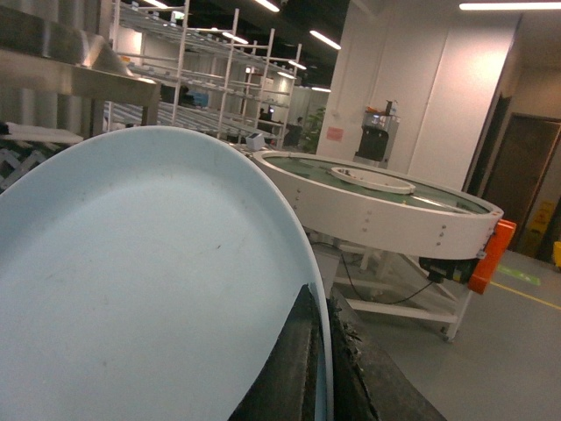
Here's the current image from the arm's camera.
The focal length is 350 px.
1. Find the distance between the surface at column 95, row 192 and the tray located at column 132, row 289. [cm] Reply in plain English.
The surface at column 95, row 192 and the tray located at column 132, row 289 sit about 5.0 cm from each other.
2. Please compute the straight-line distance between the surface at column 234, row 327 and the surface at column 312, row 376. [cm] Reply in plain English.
A straight line from the surface at column 234, row 327 to the surface at column 312, row 376 would be 4.0 cm long.
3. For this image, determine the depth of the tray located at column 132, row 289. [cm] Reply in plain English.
In camera coordinates, the tray located at column 132, row 289 has a depth of 13.2 cm.
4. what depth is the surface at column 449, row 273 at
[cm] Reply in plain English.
From the lens, the surface at column 449, row 273 is about 194.6 cm away.
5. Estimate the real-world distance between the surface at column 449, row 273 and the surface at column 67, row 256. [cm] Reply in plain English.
A straight line from the surface at column 449, row 273 to the surface at column 67, row 256 would be 207.9 cm long.
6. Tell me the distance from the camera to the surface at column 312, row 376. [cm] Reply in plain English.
From the viewpoint of this photo, the surface at column 312, row 376 is 7.5 cm away.
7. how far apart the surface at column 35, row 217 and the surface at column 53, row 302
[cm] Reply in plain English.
The estimated distance from the surface at column 53, row 302 to the surface at column 35, row 217 is 3.9 cm.
